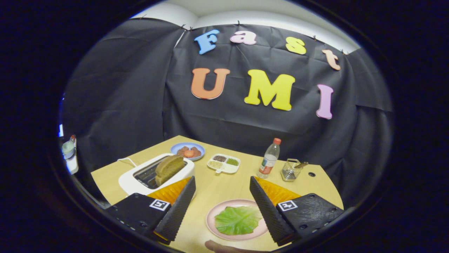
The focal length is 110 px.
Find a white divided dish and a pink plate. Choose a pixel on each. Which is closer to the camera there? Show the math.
White divided dish: at (223, 169), depth: about 51.1 cm
Pink plate: at (216, 210), depth: about 25.9 cm
Compare the depths: 25.9 < 51.1
Answer: pink plate
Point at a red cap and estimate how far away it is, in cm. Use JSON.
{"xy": [277, 141], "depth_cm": 44.2}
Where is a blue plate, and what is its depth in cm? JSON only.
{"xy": [180, 146], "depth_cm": 66.3}
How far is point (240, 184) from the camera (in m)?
0.431
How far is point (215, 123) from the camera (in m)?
0.869
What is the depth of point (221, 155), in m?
0.649
